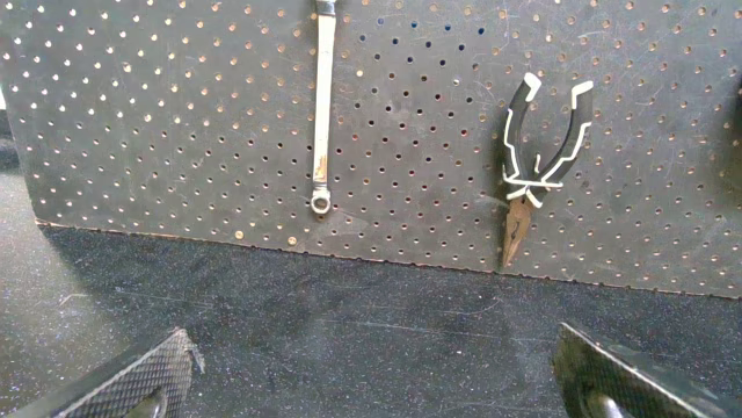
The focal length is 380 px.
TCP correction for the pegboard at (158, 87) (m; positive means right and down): (-0.19, -0.03)
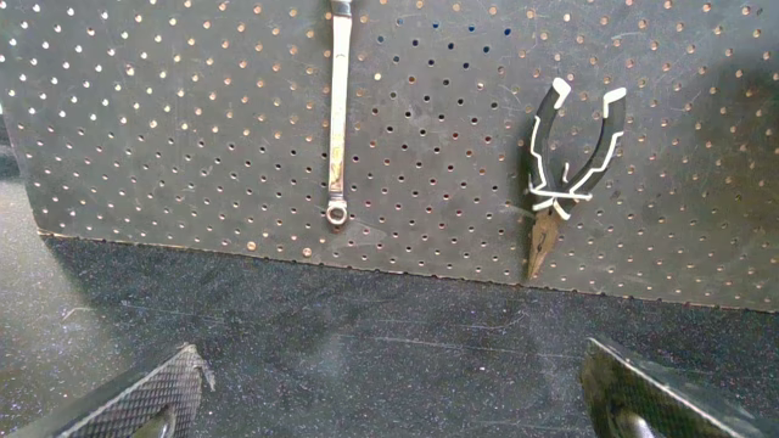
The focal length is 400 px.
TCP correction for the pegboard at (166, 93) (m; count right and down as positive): (-0.19, -0.02)
